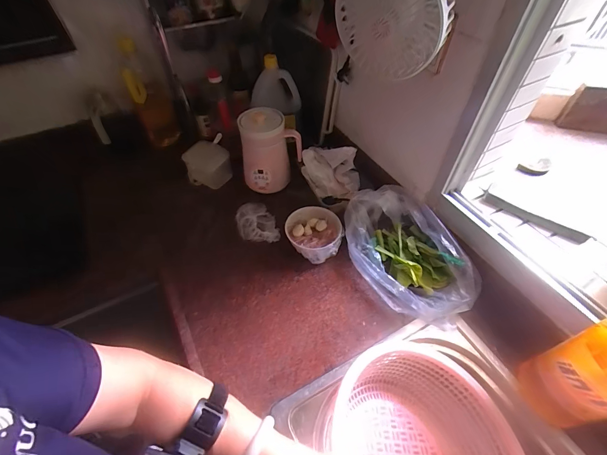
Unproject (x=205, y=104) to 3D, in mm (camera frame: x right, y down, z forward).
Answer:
(-279, -350, 883)

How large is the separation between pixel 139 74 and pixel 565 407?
1127 millimetres

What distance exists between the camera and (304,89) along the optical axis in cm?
80.6

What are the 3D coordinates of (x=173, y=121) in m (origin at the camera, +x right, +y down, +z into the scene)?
(-0.382, -0.313, 0.914)

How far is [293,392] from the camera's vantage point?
52.6 cm

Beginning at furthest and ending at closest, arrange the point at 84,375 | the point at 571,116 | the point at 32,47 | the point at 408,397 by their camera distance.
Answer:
the point at 571,116
the point at 32,47
the point at 408,397
the point at 84,375

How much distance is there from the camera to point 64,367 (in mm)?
238

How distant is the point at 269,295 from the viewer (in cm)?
64.3

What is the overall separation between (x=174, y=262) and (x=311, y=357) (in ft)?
1.205

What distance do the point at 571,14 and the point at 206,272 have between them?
787 mm

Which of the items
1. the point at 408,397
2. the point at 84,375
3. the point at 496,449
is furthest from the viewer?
the point at 408,397

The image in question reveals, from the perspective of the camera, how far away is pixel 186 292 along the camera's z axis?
2.097 feet

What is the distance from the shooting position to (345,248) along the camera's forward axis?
70.1cm

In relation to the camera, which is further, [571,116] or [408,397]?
[571,116]

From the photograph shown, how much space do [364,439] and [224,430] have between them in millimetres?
284

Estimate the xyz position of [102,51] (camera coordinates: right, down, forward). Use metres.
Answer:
(-0.554, -0.486, 0.854)

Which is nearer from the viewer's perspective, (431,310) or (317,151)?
(431,310)

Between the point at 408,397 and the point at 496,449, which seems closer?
the point at 496,449

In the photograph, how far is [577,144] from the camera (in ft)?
2.805

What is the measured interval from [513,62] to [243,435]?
61.9cm

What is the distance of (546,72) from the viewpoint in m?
0.566

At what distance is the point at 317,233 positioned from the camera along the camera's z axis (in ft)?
2.272
